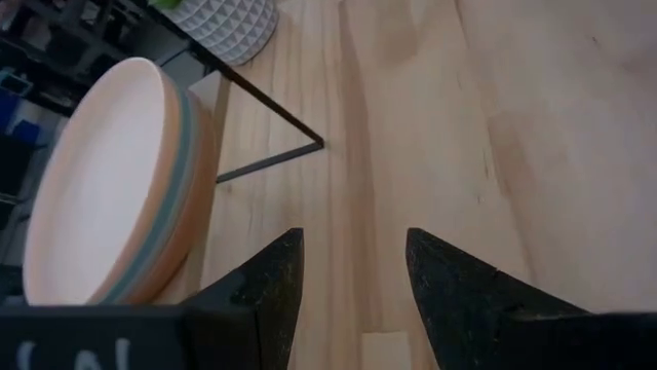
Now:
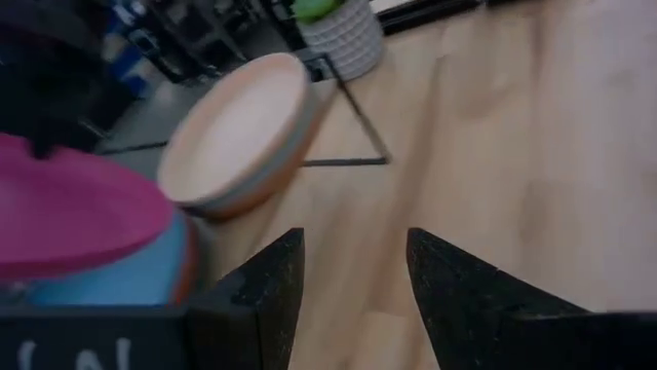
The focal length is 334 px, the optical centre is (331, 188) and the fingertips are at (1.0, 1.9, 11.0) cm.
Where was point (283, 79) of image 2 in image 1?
[147, 87]
